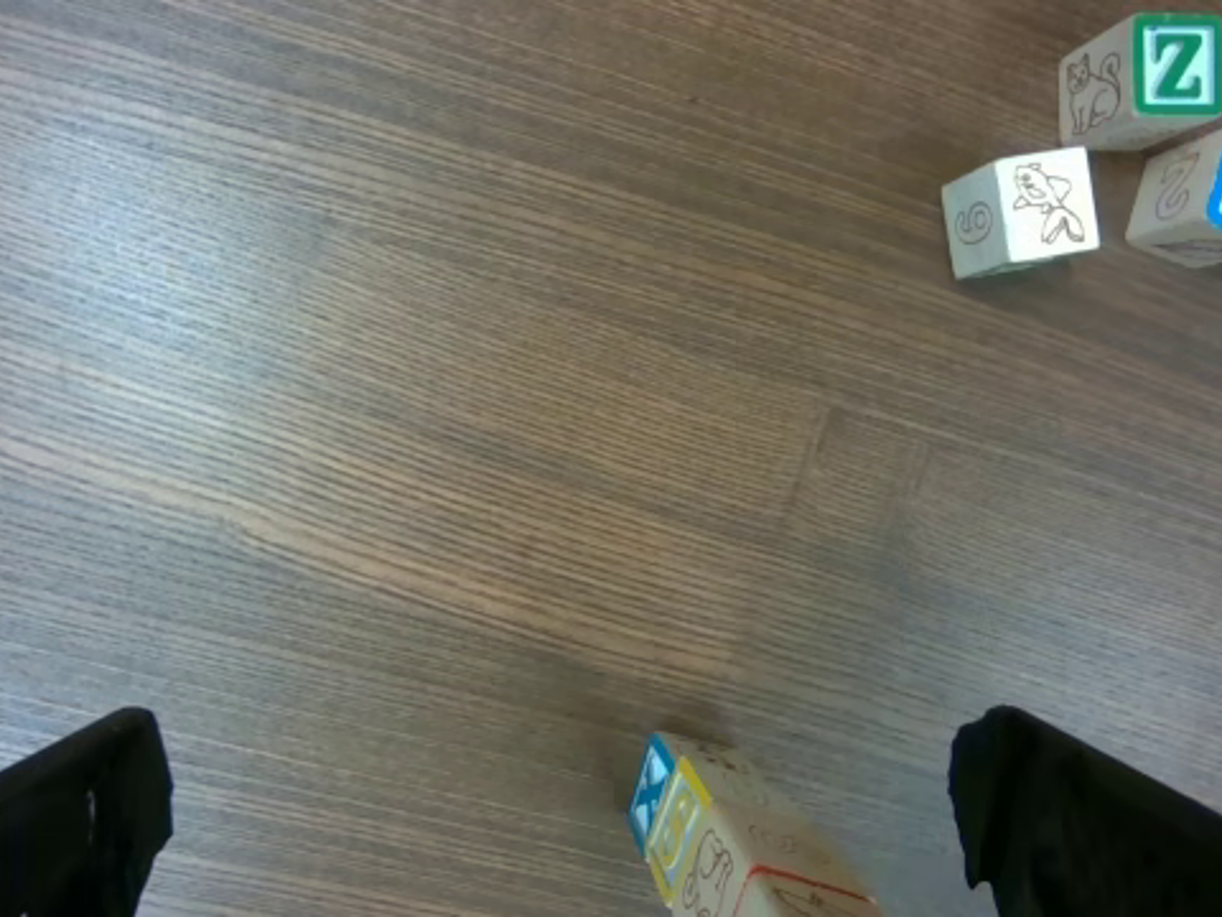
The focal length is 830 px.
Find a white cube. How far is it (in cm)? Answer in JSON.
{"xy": [1017, 205], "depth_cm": 23.8}
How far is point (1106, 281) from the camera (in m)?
0.274
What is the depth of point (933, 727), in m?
0.270
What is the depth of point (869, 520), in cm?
26.6
